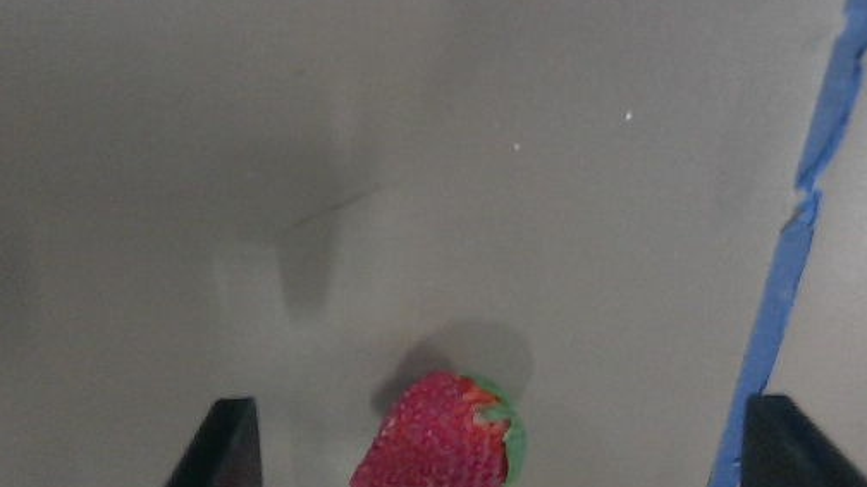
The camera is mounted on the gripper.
The strawberry — how much sideways and how much up or down to line up in millimeters?
11 to the left / 10 down
fingertips to the strawberry, forward component along the approach axis only in millimeters? Digits only.
7
